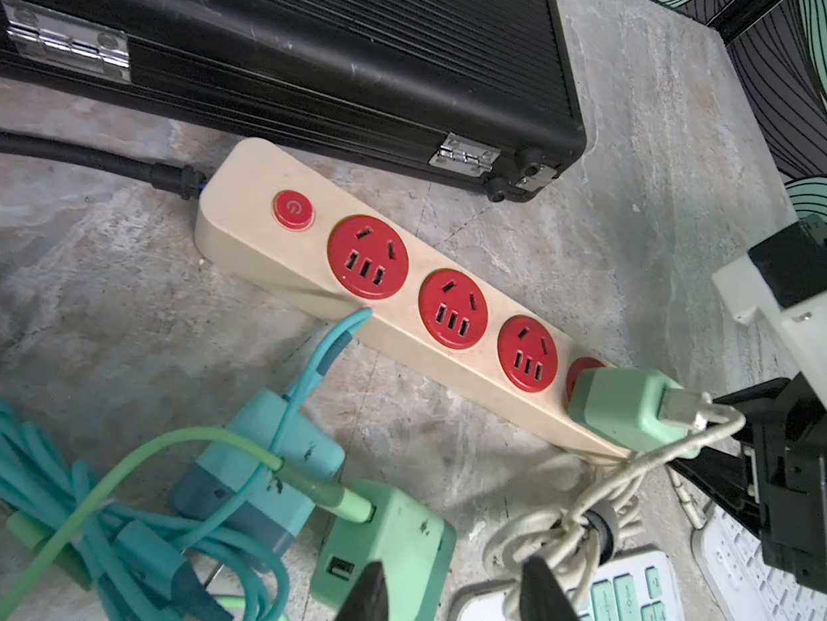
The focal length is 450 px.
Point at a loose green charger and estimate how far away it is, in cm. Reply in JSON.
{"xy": [398, 553], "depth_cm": 15.8}
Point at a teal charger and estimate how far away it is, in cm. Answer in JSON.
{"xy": [284, 507], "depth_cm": 15.3}
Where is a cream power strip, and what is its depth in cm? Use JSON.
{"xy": [378, 297], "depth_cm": 19.2}
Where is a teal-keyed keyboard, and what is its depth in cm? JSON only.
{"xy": [626, 610], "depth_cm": 23.8}
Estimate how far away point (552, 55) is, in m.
0.26
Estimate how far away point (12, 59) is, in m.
0.16
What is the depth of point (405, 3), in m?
0.21
